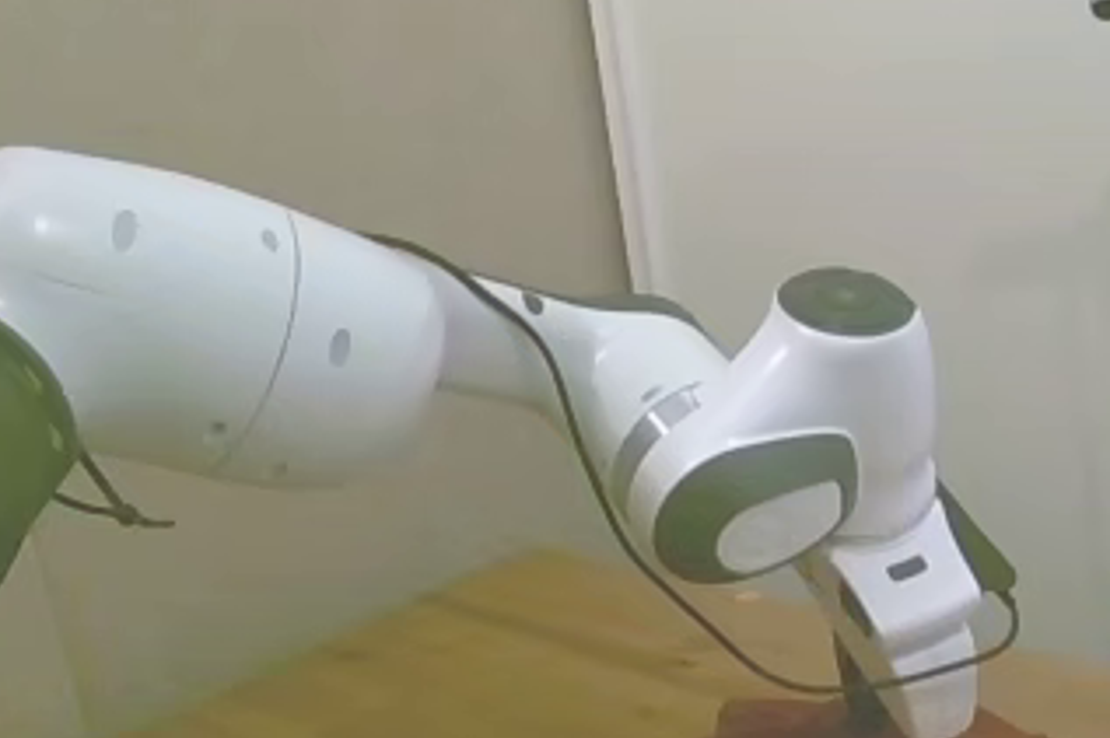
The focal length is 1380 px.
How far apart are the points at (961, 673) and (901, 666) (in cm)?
3.6
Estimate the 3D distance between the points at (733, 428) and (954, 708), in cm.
21.6
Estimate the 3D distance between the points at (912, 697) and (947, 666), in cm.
2.5
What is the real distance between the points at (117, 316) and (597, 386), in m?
0.290
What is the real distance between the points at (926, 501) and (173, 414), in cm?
40.2
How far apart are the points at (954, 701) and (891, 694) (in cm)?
4.2
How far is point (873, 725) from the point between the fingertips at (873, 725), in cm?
1.7
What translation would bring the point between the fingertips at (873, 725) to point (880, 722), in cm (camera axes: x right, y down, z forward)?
0.3, -0.6, -1.6
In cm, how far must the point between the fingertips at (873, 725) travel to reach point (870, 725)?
2.0
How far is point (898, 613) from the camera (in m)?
0.718
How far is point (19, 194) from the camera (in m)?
0.445
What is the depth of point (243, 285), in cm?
47.9
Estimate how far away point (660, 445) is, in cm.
66.4
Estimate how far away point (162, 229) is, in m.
0.467
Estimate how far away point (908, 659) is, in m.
0.729
